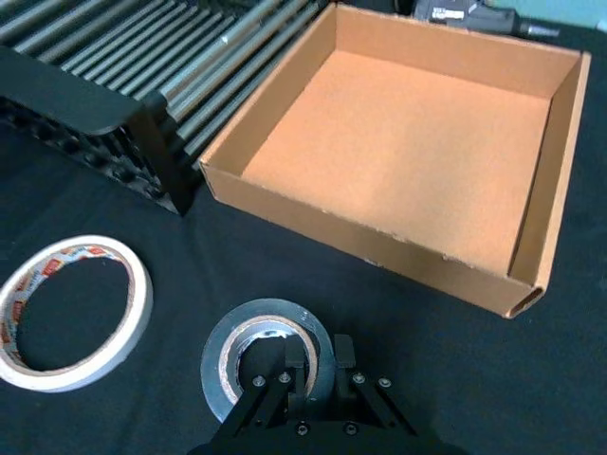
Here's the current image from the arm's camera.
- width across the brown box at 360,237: 21 cm
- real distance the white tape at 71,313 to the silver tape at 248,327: 12 cm
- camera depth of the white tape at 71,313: 22 cm
